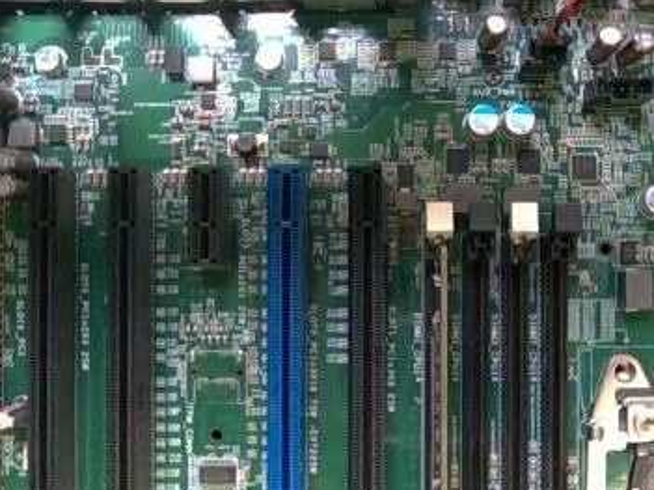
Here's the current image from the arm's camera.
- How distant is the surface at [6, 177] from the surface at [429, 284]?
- Around 0.112 meters, point to point.
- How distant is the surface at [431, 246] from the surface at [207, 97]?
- Around 0.072 meters, point to point.
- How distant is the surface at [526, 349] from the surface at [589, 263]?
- Around 0.029 meters, point to point.
